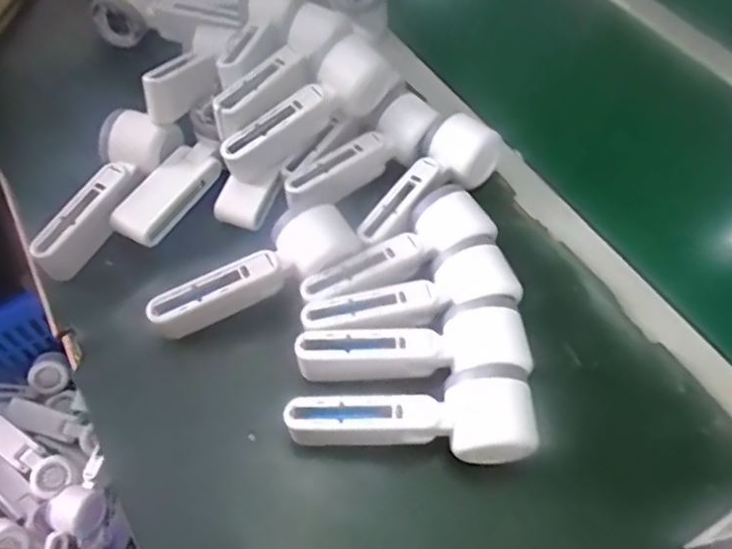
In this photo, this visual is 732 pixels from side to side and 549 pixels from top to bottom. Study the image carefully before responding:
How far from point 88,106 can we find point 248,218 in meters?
0.312

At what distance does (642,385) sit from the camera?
0.439 metres

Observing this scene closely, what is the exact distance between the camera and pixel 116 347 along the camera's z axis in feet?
1.409

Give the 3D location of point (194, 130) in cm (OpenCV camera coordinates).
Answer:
(-15.3, -12.8, 50.7)

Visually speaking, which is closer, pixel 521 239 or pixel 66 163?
pixel 521 239

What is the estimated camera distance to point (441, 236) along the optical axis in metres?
0.458

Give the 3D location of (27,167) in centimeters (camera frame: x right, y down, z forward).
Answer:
(-37.9, -12.0, 63.8)

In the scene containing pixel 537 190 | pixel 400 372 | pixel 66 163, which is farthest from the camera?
pixel 66 163

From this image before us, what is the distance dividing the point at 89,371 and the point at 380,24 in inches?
17.98

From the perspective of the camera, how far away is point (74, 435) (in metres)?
0.815

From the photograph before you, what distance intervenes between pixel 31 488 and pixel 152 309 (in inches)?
20.00

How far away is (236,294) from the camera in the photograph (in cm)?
43.1

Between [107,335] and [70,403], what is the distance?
0.505 meters

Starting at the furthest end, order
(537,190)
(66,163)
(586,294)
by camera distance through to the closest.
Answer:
(66,163), (537,190), (586,294)

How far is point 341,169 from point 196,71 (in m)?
0.149

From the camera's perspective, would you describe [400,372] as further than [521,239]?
No

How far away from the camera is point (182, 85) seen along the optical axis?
1.577 feet

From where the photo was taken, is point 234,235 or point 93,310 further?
point 234,235

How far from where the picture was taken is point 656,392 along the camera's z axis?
435 millimetres

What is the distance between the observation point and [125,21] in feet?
1.927

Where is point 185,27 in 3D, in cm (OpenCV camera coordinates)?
(-19.4, -26.7, 61.4)

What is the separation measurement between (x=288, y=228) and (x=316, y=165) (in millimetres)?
77

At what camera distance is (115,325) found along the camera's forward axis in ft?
1.454
